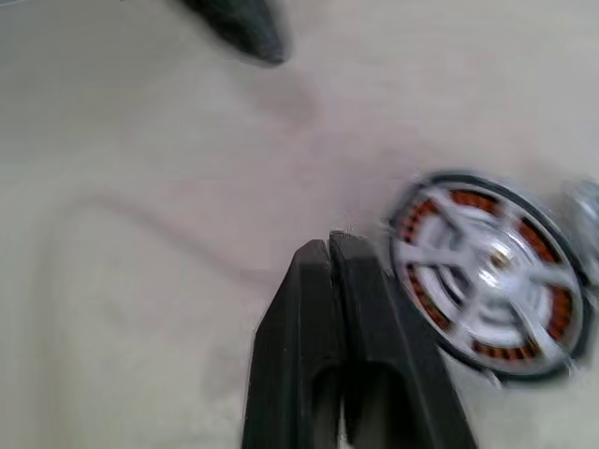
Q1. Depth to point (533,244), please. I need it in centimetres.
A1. 15

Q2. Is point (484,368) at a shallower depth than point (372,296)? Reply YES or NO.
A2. NO

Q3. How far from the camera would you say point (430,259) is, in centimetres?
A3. 14

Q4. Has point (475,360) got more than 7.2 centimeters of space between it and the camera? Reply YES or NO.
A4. YES

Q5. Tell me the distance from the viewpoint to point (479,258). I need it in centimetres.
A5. 15

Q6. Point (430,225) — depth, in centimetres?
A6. 15

